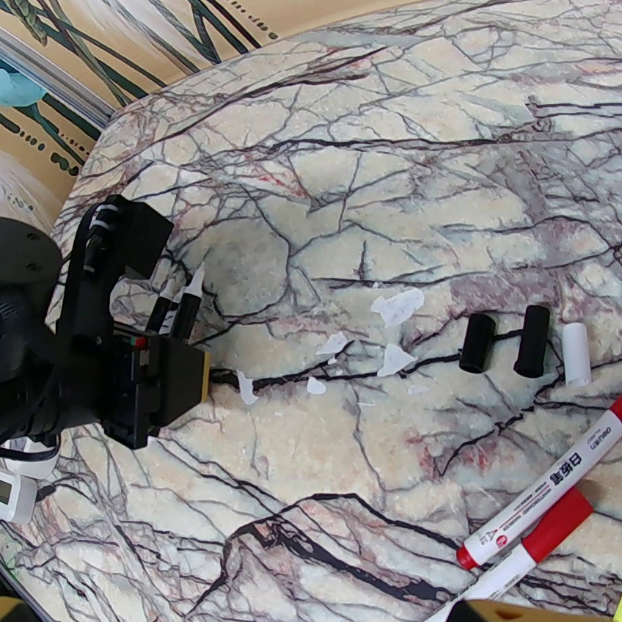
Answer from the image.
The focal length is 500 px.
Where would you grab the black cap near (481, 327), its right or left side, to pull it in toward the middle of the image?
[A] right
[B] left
B
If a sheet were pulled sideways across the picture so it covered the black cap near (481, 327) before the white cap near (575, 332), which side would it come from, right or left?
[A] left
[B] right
A
